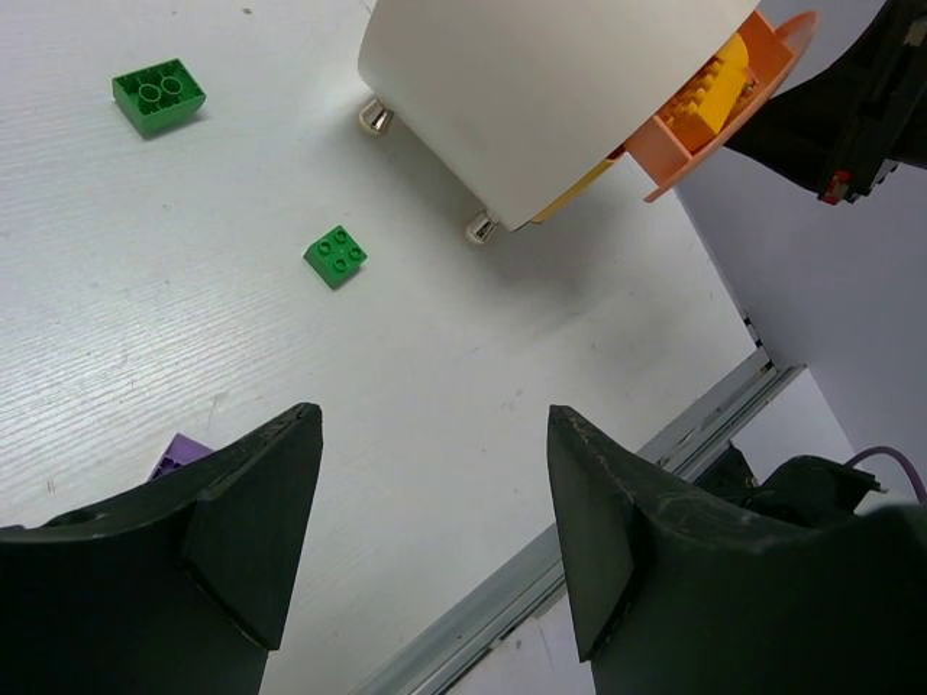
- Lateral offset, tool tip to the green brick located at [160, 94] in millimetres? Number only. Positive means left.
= 193
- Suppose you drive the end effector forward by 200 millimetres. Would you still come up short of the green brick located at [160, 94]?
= Yes
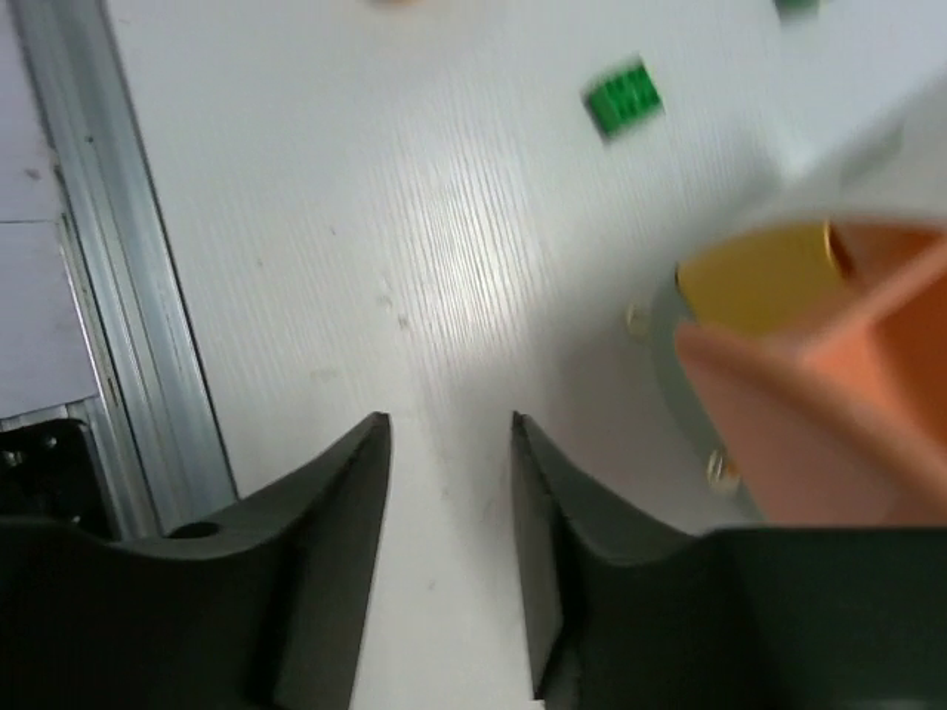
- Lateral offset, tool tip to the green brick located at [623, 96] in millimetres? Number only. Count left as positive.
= -91
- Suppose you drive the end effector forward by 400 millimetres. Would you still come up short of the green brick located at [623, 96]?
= No
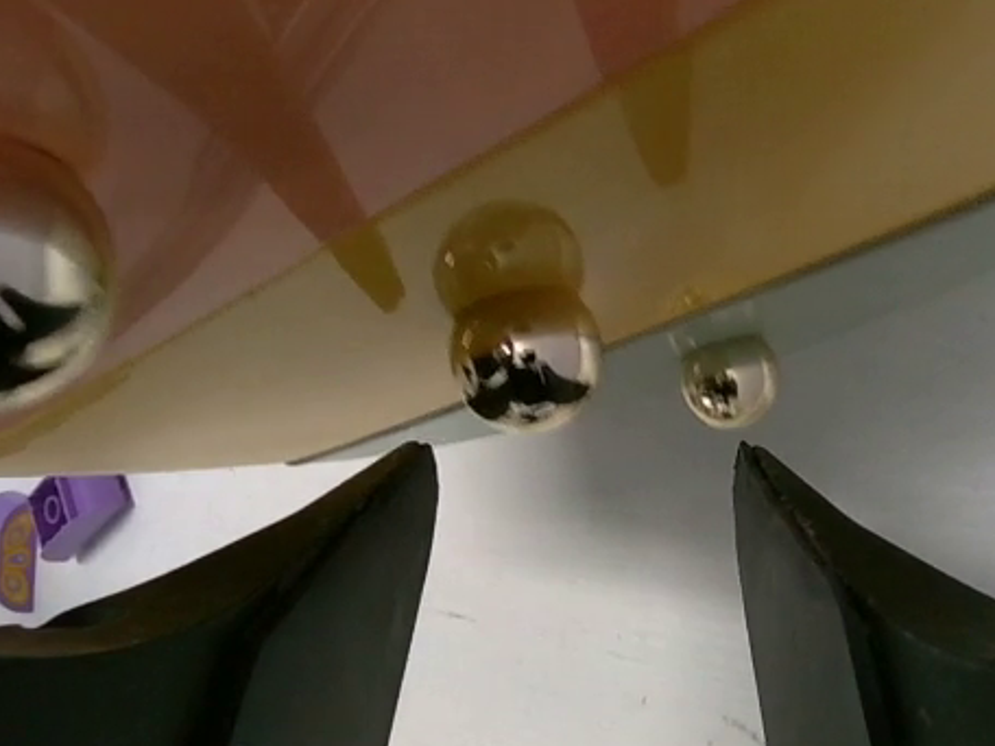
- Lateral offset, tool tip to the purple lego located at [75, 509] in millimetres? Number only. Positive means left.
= 259
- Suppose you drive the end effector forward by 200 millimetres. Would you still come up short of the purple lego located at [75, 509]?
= No
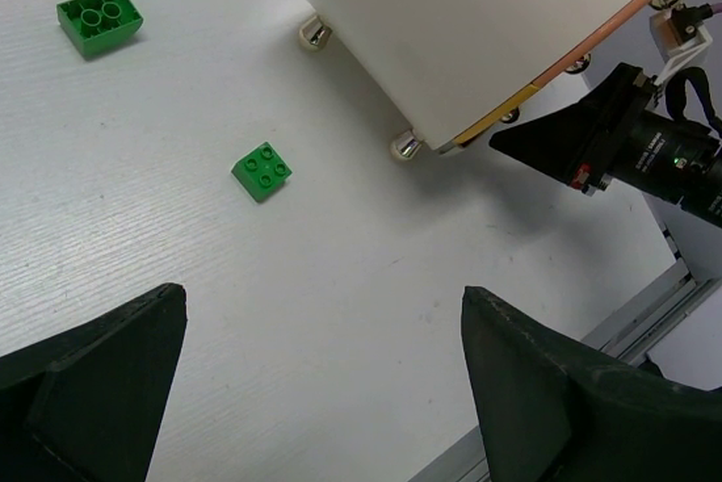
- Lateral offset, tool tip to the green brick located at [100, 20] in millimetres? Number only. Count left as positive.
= 166
